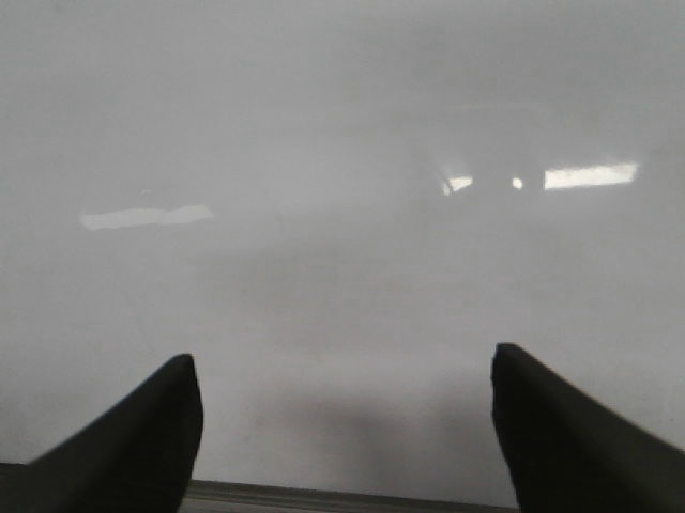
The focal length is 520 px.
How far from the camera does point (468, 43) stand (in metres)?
0.17

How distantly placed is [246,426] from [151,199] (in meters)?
0.10

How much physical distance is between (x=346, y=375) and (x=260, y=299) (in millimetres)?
46

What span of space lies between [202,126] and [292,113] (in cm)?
3.7

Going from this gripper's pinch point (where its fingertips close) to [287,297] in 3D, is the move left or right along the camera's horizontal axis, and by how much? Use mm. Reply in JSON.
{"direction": "left", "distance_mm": 24}

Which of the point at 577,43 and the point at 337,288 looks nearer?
the point at 577,43

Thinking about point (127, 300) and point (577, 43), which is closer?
point (577, 43)

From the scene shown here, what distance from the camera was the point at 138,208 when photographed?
21.8 cm

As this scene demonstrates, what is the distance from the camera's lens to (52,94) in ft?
0.72

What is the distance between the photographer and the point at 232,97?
19.6 centimetres

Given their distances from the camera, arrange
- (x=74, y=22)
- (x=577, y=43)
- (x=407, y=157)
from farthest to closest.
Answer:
(x=74, y=22), (x=407, y=157), (x=577, y=43)

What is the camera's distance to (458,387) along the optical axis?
195 mm

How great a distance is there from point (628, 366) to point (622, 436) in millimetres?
115

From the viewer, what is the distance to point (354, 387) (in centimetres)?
20.7

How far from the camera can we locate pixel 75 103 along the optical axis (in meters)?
0.22

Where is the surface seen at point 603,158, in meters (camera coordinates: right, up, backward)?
(0.080, 0.027, -0.165)

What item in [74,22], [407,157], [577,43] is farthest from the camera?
[74,22]

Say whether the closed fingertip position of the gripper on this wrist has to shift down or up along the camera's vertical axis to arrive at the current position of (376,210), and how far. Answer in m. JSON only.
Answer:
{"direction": "up", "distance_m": 0.045}

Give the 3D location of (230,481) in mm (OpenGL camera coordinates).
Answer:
(-52, -105, -234)

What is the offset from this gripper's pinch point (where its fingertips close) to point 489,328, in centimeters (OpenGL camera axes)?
(5.0, 0.2, -7.0)

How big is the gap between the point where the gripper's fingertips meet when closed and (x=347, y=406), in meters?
0.10

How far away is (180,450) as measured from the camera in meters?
0.10

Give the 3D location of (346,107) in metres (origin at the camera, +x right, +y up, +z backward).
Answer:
(0.000, 0.049, -0.185)

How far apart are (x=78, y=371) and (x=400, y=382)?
0.15m

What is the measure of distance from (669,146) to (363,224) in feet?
0.33

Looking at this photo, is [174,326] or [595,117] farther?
[174,326]

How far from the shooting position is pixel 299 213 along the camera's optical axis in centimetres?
19.8
